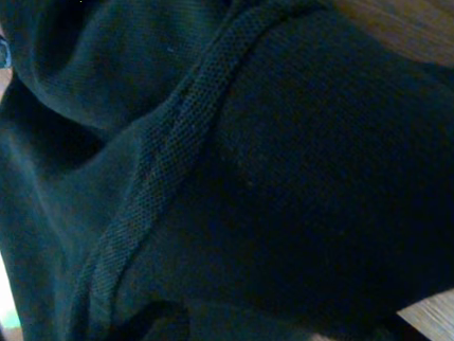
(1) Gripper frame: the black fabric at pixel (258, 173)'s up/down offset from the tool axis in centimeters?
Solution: up by 3.7 centimeters
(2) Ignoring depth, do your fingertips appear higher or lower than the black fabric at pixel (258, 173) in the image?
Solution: lower
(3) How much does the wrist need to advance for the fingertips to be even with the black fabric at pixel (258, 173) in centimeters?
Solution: 0.9 centimeters
